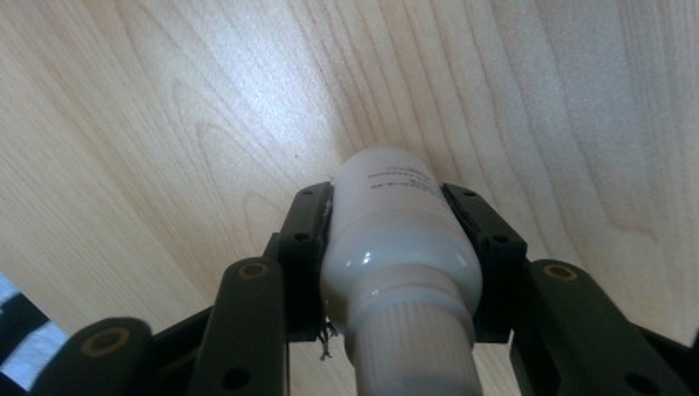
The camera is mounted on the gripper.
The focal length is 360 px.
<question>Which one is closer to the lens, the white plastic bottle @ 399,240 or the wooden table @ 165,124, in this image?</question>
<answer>white plastic bottle</answer>
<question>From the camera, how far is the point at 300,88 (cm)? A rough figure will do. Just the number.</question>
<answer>12</answer>
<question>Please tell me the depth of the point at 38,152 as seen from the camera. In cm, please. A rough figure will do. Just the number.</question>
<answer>13</answer>
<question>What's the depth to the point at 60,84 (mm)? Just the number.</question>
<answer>122</answer>
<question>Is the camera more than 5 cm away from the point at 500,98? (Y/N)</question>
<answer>Y</answer>
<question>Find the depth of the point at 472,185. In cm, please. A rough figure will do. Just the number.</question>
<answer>13</answer>
